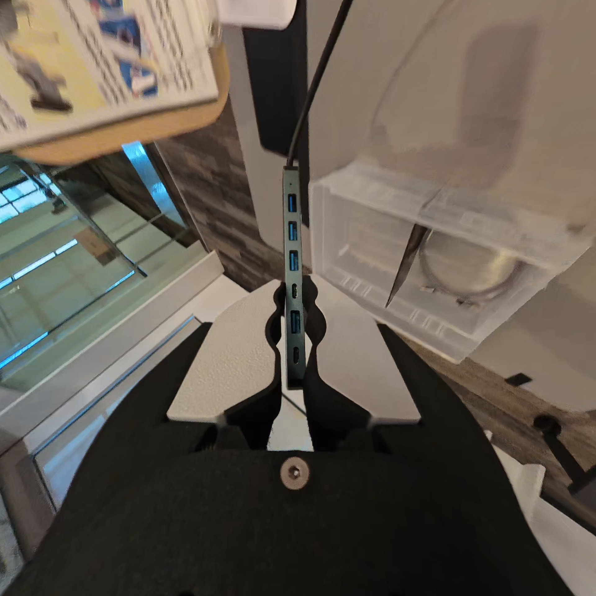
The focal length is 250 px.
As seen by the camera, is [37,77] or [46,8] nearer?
[46,8]

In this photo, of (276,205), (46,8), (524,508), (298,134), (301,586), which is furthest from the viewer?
(524,508)

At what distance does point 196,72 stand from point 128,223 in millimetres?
5121

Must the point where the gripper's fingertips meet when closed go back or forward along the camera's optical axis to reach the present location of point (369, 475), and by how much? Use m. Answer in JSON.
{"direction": "back", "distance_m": 0.095}

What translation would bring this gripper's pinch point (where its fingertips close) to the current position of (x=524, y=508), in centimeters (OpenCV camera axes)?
(158.3, 148.0, 160.6)

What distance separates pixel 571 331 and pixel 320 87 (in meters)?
0.480

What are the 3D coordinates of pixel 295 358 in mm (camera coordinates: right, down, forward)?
(-1, 29, 120)

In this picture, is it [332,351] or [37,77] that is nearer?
[332,351]

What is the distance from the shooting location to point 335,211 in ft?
1.387

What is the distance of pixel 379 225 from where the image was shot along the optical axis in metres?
0.431

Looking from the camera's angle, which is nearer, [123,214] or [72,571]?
[72,571]

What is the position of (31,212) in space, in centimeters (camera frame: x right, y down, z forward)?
(-511.0, -164.6, 479.5)

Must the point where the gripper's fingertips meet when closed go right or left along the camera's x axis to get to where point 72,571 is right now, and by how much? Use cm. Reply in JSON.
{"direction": "left", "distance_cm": 3.3}

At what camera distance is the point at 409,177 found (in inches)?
13.63

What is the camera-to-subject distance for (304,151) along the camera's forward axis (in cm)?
42.8

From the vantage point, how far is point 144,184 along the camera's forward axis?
134.51 inches

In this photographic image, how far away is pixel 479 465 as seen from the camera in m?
0.054

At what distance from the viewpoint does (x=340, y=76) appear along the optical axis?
0.319m

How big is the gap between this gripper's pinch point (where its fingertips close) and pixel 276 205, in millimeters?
487

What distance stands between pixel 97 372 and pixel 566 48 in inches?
148.00

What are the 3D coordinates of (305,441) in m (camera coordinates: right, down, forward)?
(0.076, 1.384, 2.405)

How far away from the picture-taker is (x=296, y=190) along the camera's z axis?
0.476 ft

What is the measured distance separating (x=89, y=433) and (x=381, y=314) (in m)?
3.459

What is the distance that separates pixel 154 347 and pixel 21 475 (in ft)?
4.990

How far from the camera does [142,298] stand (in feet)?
10.319

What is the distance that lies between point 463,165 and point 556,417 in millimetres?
1901

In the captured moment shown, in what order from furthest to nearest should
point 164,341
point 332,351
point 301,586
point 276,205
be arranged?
point 164,341 → point 276,205 → point 332,351 → point 301,586
